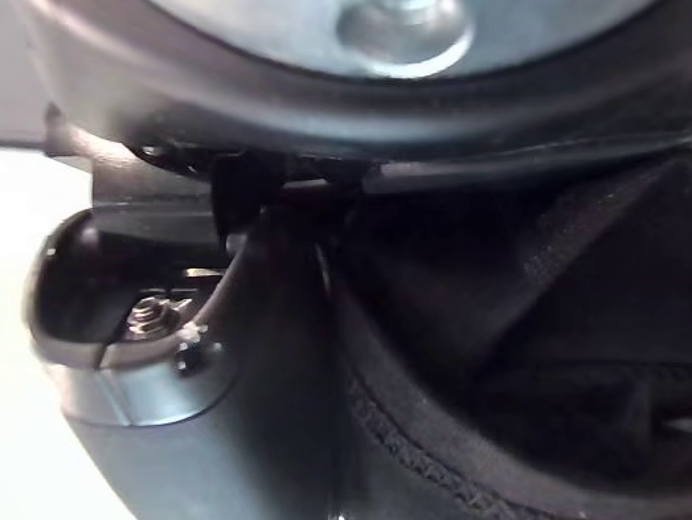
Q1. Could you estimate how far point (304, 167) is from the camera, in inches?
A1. 2.9 inches.

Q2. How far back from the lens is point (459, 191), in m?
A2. 0.068 metres.

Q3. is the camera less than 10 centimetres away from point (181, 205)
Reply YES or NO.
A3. YES.

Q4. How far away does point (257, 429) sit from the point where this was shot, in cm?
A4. 6.3 centimetres.

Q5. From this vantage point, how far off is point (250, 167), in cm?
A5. 7.0 centimetres.

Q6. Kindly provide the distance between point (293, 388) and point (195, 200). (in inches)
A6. 1.4 inches.

